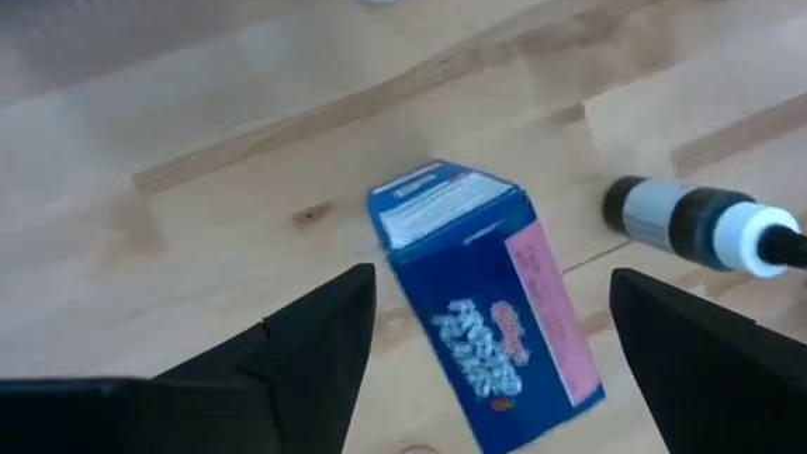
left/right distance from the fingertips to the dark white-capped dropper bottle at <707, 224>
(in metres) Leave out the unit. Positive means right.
0.091

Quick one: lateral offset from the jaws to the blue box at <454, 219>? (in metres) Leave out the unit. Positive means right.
-0.010

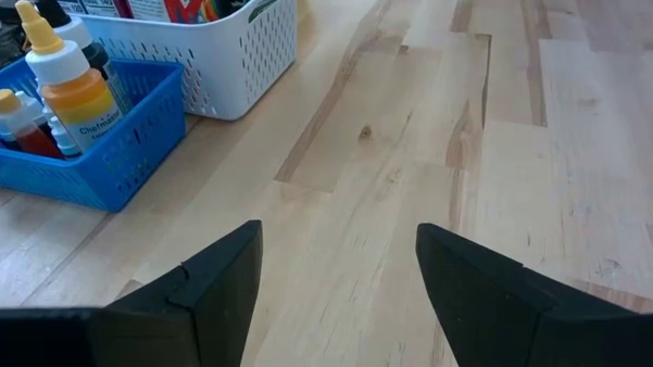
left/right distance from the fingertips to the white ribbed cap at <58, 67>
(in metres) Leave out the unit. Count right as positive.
-0.149

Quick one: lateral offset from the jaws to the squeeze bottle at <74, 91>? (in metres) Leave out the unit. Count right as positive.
-0.146

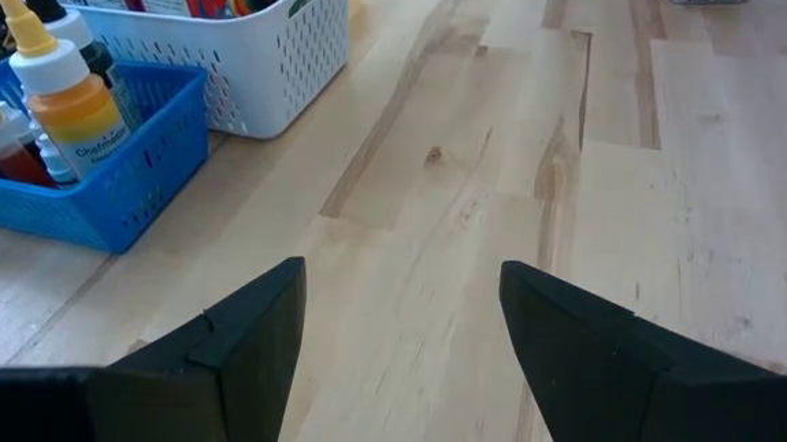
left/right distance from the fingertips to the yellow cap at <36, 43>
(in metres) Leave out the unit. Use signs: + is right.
-0.152

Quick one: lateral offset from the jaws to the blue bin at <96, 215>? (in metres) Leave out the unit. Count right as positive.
-0.136

